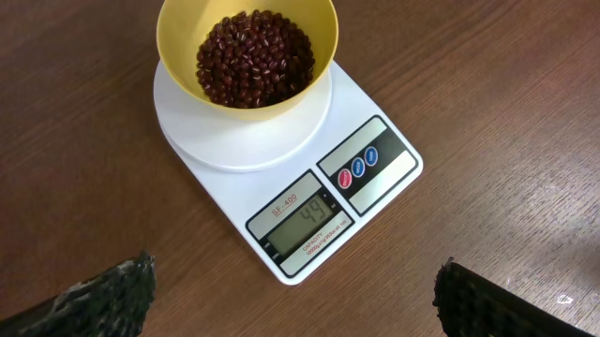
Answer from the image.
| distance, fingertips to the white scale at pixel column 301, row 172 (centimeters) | 15.0 |
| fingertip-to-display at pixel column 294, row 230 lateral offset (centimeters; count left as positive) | +0.4 |
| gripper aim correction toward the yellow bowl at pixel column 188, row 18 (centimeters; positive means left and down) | [+8.1, -7.4] |
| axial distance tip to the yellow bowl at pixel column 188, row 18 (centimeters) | 17.4 |
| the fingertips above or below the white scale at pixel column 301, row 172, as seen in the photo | below |
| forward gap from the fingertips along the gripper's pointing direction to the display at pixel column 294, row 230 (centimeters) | 12.1 |
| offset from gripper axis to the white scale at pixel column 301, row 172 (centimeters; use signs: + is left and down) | [-0.1, +3.7] |
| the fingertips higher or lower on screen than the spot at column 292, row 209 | lower |
